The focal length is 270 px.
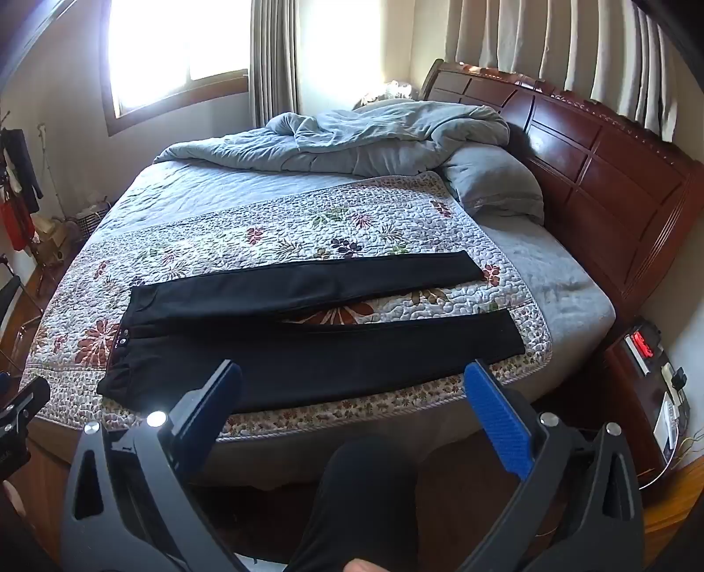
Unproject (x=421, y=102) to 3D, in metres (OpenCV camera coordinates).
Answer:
(0.322, -0.887, 1.035)

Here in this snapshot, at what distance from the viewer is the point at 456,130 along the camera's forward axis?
881 mm

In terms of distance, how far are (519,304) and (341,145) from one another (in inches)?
33.88

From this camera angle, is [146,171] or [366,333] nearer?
[366,333]

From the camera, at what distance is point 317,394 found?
41.8 centimetres

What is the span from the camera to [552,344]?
49.7cm

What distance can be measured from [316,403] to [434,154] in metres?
0.91

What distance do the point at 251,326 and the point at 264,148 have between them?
101.2cm

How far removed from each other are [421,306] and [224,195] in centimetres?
91.6

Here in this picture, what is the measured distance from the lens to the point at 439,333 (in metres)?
0.51

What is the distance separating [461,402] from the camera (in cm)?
44.6

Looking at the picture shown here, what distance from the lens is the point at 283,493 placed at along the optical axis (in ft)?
1.89

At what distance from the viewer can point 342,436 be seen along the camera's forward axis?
0.42 metres

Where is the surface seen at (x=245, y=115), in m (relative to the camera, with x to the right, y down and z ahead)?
(-0.881, -1.416, 1.742)

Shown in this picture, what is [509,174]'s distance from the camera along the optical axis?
784mm

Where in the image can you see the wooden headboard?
[594,167]

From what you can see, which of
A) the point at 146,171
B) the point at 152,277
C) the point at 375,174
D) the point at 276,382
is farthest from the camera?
the point at 146,171

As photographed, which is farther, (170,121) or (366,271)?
(170,121)

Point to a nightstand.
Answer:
(647, 396)
